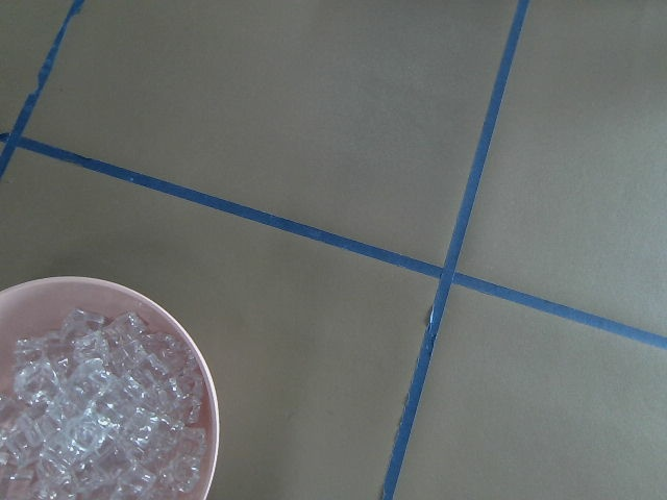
point 490,57 or point 404,458 nearer to camera
Answer:
Point 404,458.
Along the viewing direction, how far away is point 290,27? Measure in cm.
Answer:
45.9 cm.
what depth is point 528,163 at
Measure in cm.
Answer:
44.3 cm.
What's the camera's distance to point 661,106? Measure in cm.
Answer:
45.8 cm.
Please tell me the depth of point 477,410 as seen from the camera. Measure in cm.
Answer:
40.4 cm.
What distance separates point 50,16 from the camera? Measure in cm.
Answer:
45.2 cm.
